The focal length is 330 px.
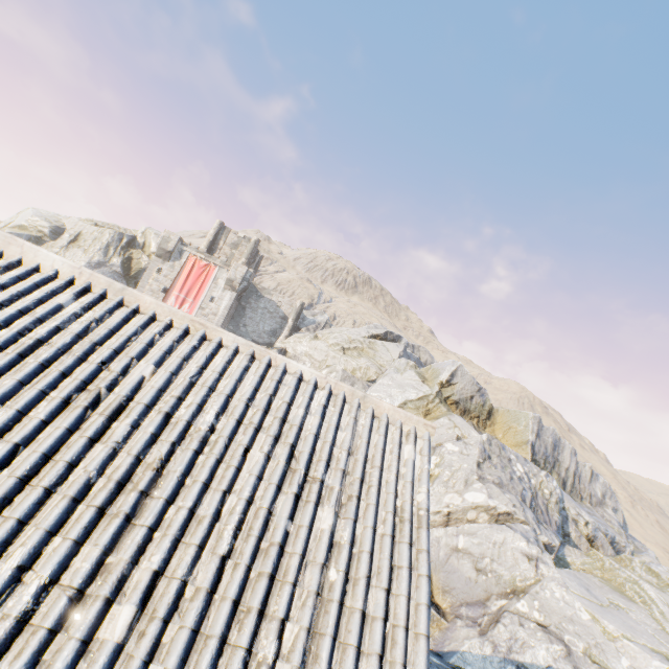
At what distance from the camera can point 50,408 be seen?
265 cm

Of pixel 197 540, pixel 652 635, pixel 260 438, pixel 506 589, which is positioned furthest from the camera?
pixel 652 635

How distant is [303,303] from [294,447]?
3576 centimetres

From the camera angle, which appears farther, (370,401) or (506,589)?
(506,589)

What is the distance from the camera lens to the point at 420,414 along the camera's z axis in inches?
944

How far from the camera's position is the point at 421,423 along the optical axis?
155 inches

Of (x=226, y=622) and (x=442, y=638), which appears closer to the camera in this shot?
(x=226, y=622)

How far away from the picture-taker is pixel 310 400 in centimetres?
362

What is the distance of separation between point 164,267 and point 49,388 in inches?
1399

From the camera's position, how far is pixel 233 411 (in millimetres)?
3203

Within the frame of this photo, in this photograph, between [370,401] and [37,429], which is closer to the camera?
[37,429]

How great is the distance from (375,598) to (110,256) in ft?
134

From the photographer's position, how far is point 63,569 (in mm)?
2113

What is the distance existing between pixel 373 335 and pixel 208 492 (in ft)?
119

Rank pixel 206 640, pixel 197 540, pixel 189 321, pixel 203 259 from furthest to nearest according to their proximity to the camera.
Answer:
pixel 203 259 → pixel 189 321 → pixel 197 540 → pixel 206 640

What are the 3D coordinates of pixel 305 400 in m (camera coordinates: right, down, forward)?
(-0.31, 0.71, 3.56)

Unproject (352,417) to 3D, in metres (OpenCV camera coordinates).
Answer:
(0.20, 0.91, 3.66)

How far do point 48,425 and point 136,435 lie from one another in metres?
0.62

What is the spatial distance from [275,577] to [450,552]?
11406 millimetres

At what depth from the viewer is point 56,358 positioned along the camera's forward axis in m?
2.96

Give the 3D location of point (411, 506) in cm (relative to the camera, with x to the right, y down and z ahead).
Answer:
(74, 167, 324)

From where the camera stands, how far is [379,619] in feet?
8.25

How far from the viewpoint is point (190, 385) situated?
3.22 metres
